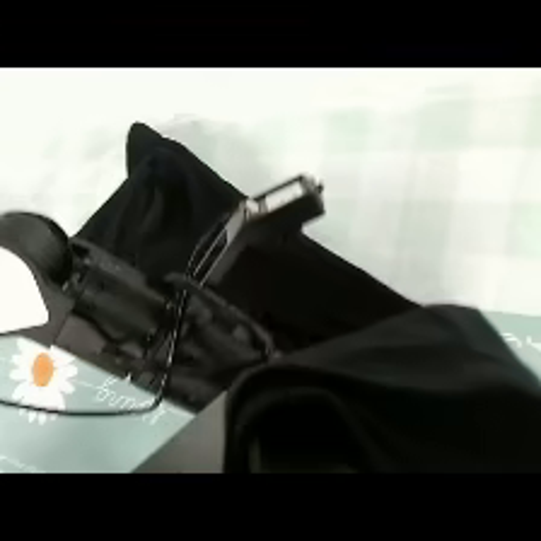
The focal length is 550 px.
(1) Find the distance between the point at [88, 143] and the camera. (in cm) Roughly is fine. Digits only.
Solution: 65
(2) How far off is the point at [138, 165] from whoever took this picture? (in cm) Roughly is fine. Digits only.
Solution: 58
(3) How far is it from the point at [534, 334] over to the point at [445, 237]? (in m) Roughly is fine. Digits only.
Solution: 0.09
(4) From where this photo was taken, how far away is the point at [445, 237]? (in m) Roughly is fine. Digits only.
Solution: 0.41
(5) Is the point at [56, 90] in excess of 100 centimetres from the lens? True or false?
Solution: false
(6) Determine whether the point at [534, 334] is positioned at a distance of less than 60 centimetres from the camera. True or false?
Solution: true
